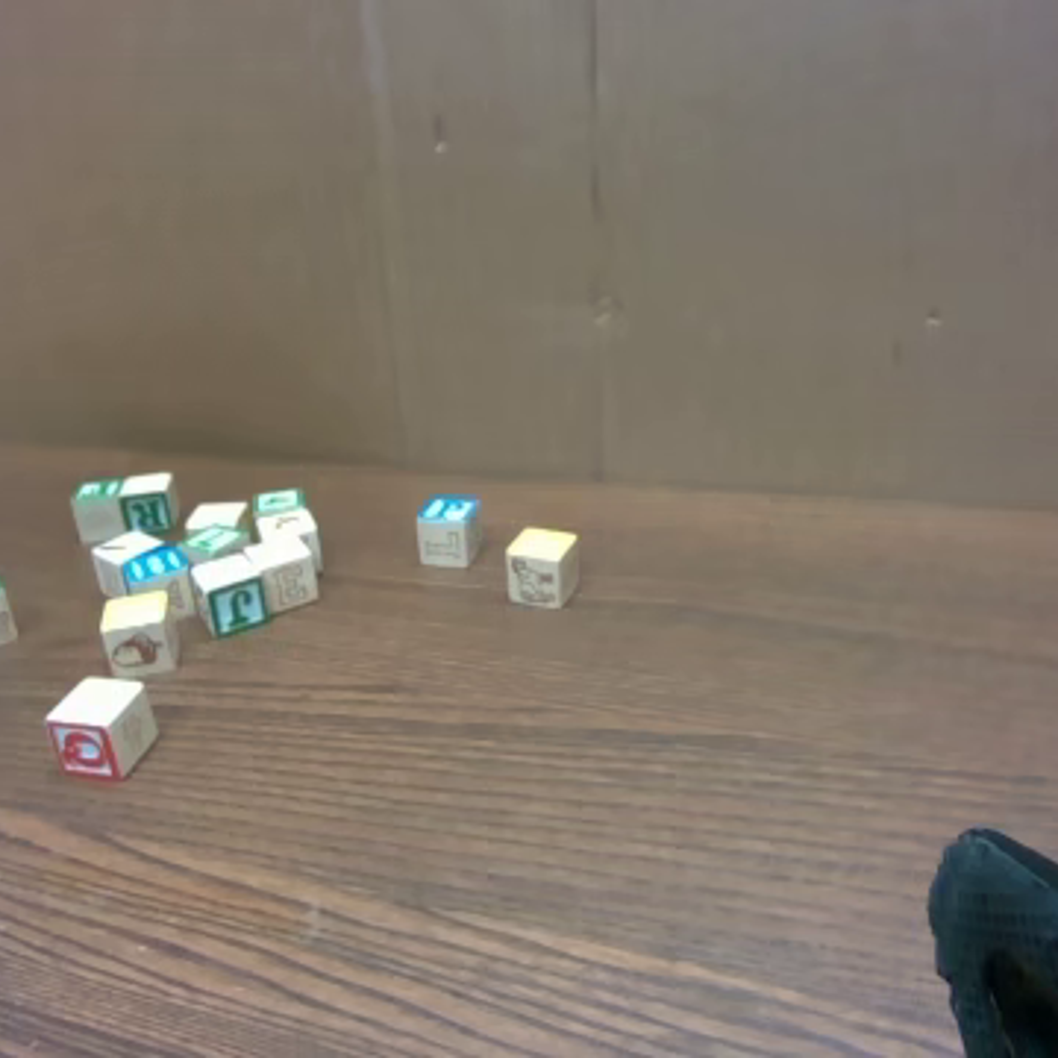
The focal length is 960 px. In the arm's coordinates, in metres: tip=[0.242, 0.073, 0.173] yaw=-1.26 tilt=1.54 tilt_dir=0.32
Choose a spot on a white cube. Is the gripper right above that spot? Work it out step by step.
White cube: at (542, 553)
Going straight down, the gripper lands: below the picture
Offset right in the picture ~ 0.018 m
Offset up in the picture ~ 0.366 m
Picture right, in the arm's axes = (cos(yaw), sin(yaw)) = (cos(-1.26), sin(-1.26)) = (0.306, -0.952)
Picture up, in the arm's axes = (-sin(yaw), cos(yaw)) = (0.952, 0.306)
Move = offset right * picture right + offset up * picture up = 0.018 * (0.306, -0.952) + 0.366 * (0.952, 0.306) = (0.354, 0.095) m
New position = tip + move = (0.242, 0.073) + (0.354, 0.095) = (0.596, 0.168) m
Distance to move = sqrt(0.354**2 + 0.095**2) = 0.367 m
Lined up (within 0.02 m)? 0.367 >= 0.02, so no
